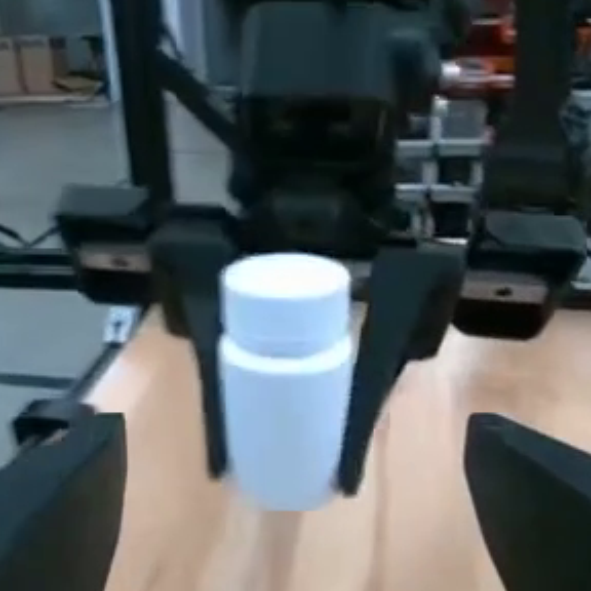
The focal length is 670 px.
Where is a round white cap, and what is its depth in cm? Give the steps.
Location: (282, 288)
Opposite edges: (222, 304), (349, 304)
Apparent size = 349 - 222 = 127 px
Actual size ≈ 3.5 cm
Depth = focal length · actual size / apparent size = 670 · 3.5 / 127 = 18.5 cm
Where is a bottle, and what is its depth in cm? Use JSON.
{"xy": [288, 343], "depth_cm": 17.8}
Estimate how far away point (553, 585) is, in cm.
8.1
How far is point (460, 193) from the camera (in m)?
2.12
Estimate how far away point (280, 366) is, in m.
0.18
